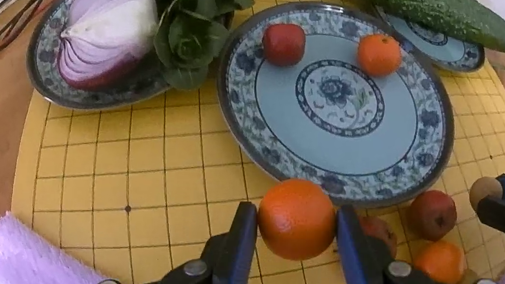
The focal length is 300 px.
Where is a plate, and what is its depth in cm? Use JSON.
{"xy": [374, 140], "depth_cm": 19.8}
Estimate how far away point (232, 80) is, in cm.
18.7
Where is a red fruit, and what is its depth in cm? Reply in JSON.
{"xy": [282, 39], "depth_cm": 19.0}
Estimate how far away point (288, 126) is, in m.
0.188
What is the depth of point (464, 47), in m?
0.288
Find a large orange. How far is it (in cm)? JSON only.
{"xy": [296, 219], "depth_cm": 11.0}
